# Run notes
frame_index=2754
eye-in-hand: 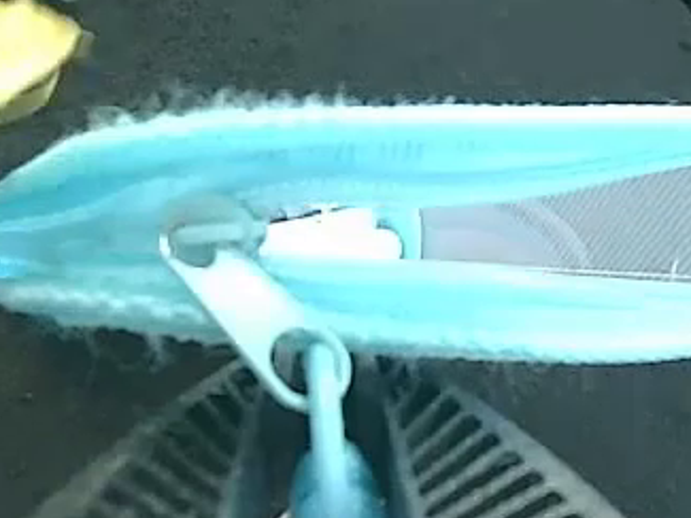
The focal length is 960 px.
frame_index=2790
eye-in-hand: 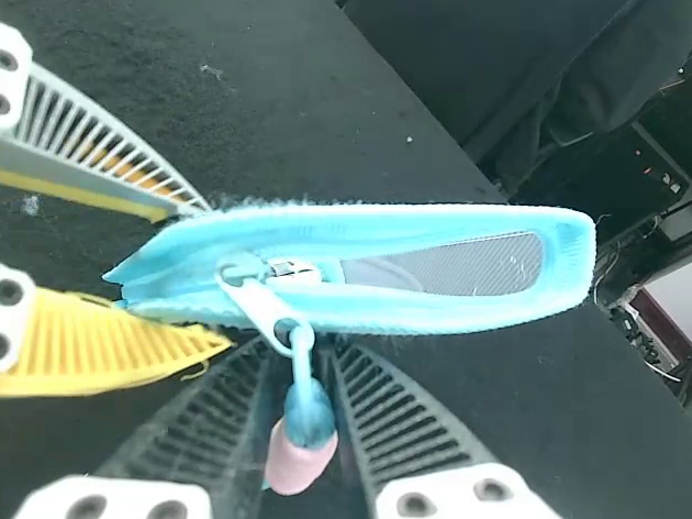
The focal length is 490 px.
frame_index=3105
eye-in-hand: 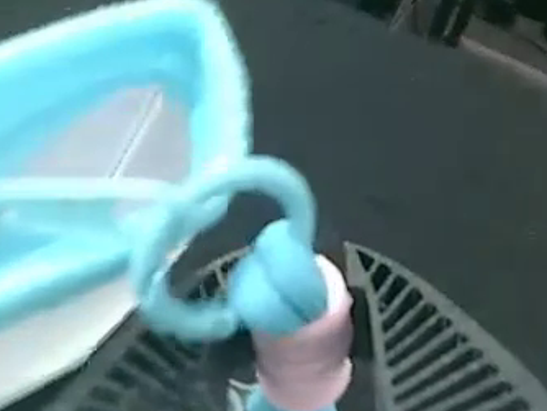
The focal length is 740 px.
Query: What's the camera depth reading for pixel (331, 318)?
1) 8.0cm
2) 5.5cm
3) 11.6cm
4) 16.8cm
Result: 3
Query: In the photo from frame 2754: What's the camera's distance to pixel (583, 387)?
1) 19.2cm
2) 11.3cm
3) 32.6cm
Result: 3
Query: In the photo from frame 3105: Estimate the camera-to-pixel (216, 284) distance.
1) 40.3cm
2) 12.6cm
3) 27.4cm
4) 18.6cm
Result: 2
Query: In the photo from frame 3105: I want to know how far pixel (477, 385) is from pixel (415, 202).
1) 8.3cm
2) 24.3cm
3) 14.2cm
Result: 2
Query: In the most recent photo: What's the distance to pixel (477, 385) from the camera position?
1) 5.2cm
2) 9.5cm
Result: 2
